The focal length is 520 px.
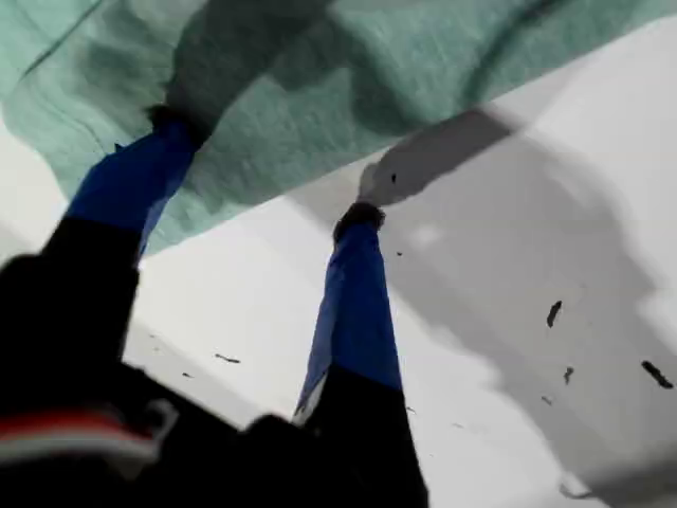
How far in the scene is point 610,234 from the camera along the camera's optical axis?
0.439ft

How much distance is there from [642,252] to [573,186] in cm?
2.8

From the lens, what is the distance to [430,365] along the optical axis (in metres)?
0.195

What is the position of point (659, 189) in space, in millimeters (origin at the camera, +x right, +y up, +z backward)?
(75, 15, -121)

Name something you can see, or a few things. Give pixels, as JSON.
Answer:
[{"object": "cloth", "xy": [370, 65]}]

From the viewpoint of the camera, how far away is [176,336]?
22.3 centimetres

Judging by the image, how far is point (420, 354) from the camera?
0.626ft

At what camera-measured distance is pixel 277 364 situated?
220mm

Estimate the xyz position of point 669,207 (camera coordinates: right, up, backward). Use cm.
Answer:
(7.9, 1.1, -12.4)

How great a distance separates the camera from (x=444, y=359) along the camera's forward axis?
190 mm

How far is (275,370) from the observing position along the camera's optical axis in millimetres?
224

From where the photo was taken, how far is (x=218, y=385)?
24.7cm
